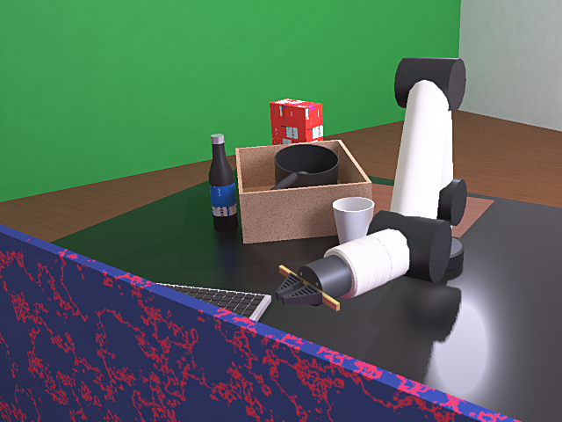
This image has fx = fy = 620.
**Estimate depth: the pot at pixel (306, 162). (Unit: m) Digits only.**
1.7

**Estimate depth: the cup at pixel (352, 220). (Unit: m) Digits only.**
1.3

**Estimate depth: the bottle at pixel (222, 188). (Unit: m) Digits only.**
1.5

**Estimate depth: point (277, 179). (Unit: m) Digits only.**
1.6

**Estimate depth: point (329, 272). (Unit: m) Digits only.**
0.8

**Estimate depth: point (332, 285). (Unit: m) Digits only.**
0.8

